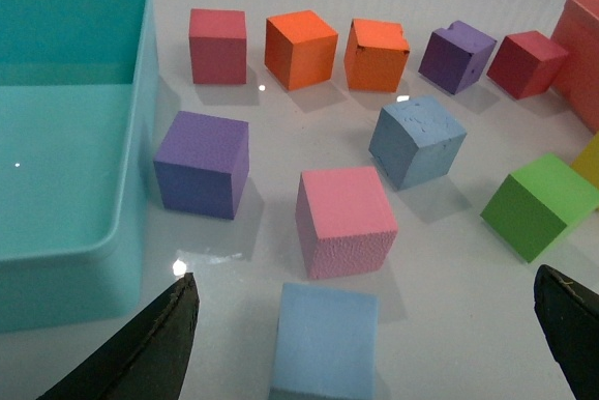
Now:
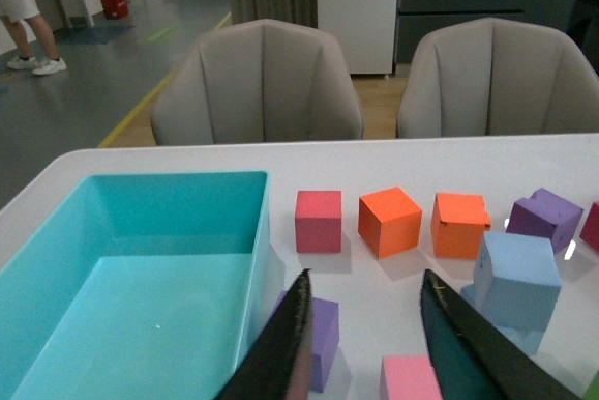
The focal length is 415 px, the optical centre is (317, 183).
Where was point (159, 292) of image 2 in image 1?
[16, 128]
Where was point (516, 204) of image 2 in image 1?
[434, 34]
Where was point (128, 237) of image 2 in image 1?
out of view
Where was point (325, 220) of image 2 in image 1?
[226, 40]
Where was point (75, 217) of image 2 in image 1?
out of view
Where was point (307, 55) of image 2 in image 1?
out of view
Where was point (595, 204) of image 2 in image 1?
[507, 37]
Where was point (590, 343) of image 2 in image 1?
[492, 164]
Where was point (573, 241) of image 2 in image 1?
[482, 76]
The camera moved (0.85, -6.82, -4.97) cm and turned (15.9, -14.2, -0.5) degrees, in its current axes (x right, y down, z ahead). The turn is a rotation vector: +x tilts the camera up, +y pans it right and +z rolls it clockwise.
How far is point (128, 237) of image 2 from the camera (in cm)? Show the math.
Same point in image 1: out of view, so can't triangulate
Depth ≈ 56.6 cm
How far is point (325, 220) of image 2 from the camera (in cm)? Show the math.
Same point in image 1: (226, 40)
Lens distortion: small
Without the rotation = (226, 40) rotated by (-15.9, 14.2, 0.5) degrees = (334, 162)
Shift in y = 162 - 220 = -58 px
Pixels from centre = 162 - 183 = -21 px
Depth = (focal length × move down - pixels from centre × move ahead) / shift = (415 × (-6.82) - (-21) × (-4.97)) / (-58) = (-2830.3 - 104.37) / (-58) = -2934.67 / (-58) = 50.6 cm
